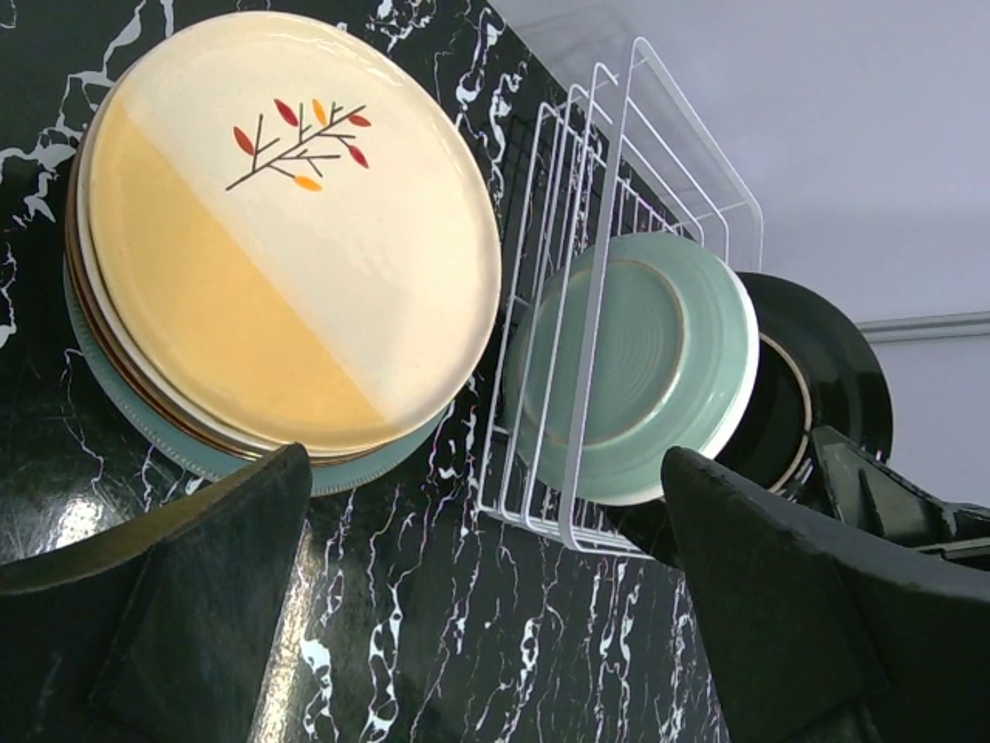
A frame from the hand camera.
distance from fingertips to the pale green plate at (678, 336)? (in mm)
roughly 260 millimetres
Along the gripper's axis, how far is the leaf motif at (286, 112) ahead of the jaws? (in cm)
roughly 19.6 centimetres
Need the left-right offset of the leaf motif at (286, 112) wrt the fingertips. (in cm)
left: 9.9 centimetres
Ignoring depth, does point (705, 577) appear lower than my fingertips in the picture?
yes
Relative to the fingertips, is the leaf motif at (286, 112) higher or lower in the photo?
higher
